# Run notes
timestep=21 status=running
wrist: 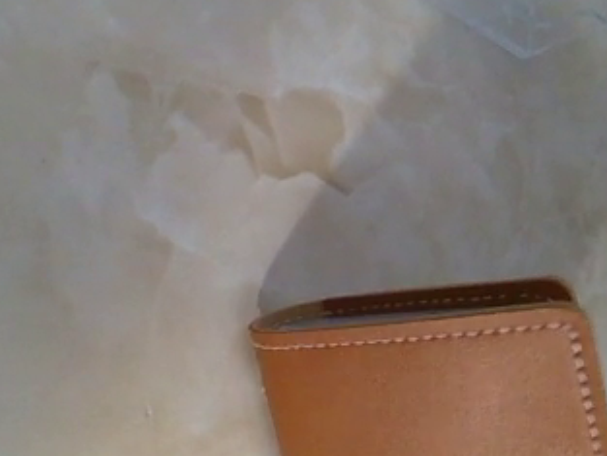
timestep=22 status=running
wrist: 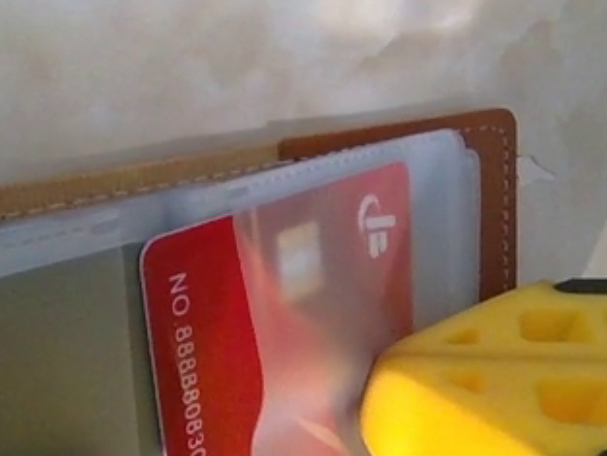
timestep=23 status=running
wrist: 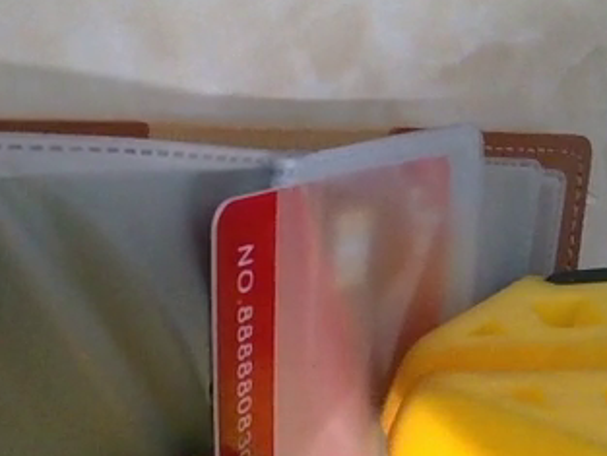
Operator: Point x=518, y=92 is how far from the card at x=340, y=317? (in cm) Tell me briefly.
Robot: Straight line: 6.3 centimeters.
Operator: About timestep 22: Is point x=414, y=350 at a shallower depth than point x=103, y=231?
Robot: no
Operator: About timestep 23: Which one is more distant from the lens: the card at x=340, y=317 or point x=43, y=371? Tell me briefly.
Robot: the card at x=340, y=317
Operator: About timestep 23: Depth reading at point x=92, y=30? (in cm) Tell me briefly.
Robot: 8.1 centimeters.
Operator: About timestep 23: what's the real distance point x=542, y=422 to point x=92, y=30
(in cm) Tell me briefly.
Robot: My estimate is 7.0 centimeters.
